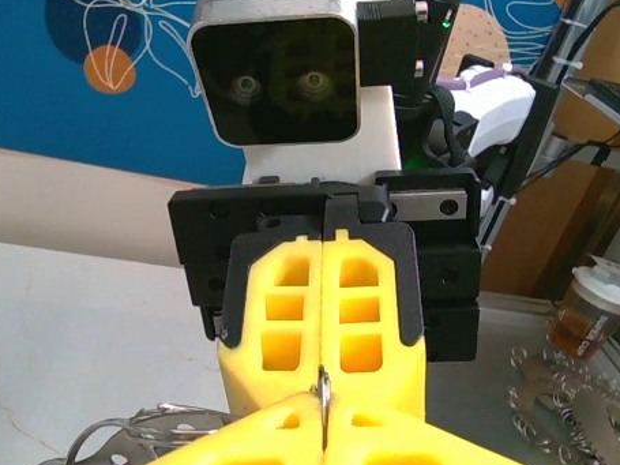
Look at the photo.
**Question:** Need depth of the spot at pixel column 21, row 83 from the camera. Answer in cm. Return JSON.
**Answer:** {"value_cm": 66.0}

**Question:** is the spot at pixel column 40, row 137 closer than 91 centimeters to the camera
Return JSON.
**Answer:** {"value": true}

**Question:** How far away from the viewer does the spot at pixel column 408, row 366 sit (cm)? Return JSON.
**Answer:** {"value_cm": 12.1}

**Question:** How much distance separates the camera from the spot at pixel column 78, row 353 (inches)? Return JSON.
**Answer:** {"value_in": 23.8}

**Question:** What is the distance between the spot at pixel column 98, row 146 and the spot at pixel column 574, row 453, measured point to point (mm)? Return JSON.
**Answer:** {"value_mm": 716}

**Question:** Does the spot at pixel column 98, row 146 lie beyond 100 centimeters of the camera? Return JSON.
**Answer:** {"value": false}

